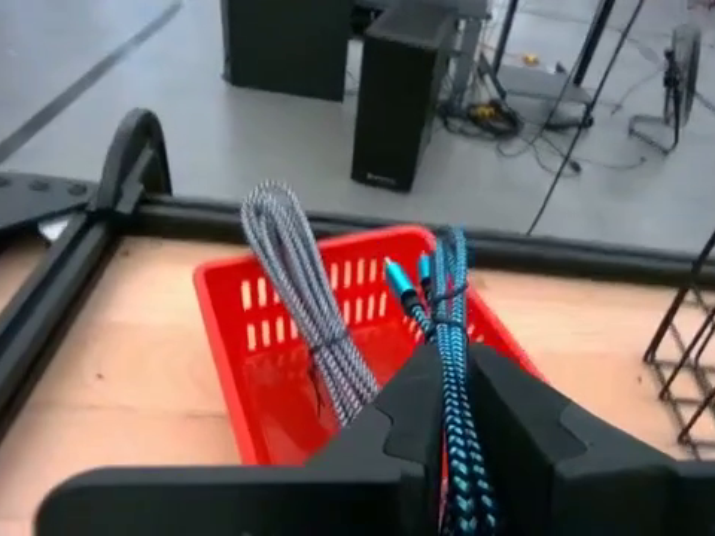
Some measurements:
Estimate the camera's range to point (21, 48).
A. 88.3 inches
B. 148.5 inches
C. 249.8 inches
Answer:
A. 88.3 inches
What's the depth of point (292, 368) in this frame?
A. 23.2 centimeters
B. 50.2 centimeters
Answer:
A. 23.2 centimeters
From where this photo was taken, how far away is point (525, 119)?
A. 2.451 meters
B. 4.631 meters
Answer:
A. 2.451 meters
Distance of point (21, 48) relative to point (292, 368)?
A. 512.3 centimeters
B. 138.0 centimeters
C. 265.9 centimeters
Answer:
C. 265.9 centimeters
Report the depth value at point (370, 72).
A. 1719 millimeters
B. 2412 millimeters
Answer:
A. 1719 millimeters
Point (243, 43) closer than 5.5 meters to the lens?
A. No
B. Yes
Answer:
B. Yes
